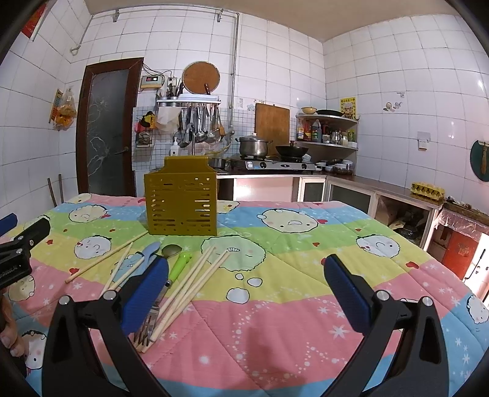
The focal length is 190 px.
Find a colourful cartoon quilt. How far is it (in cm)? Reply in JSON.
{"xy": [267, 328], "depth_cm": 16.4}
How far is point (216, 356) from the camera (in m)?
0.128
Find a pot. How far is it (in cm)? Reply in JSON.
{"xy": [252, 145], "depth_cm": 148.9}
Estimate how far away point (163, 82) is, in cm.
136.1
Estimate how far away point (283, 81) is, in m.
1.836
